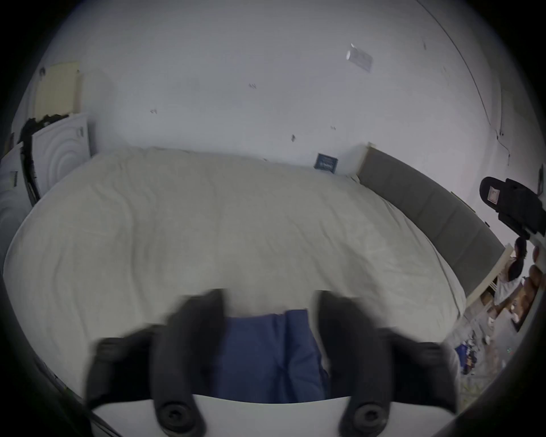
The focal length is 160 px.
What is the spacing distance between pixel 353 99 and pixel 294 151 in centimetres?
61.6

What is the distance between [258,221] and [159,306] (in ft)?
1.058

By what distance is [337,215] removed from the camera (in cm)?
58.8

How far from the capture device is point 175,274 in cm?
26.4

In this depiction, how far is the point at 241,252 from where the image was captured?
0.352 metres

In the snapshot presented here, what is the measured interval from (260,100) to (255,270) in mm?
987

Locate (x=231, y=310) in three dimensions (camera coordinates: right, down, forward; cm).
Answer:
(-7.1, 15.7, 24.6)

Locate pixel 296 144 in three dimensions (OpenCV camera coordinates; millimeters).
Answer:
(164, -522, 1043)

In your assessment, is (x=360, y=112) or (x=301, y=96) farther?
(x=360, y=112)

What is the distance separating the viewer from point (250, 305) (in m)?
0.260

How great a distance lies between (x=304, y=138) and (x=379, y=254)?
0.898 m

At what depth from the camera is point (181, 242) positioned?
1.066 ft

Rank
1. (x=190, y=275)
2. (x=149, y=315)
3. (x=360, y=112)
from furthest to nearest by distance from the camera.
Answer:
(x=360, y=112) → (x=190, y=275) → (x=149, y=315)

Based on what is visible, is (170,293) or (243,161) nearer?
(170,293)

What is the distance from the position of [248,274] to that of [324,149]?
108.8 cm

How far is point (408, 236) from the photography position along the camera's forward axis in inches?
22.58

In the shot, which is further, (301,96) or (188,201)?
(301,96)

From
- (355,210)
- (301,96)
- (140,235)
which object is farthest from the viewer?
(301,96)

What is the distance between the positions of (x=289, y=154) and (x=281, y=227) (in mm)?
791

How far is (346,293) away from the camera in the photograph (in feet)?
1.060

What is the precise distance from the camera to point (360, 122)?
3.210 feet

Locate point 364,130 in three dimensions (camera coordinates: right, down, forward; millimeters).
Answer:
(717, -702, 1018)

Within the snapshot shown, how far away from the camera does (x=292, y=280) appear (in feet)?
1.075
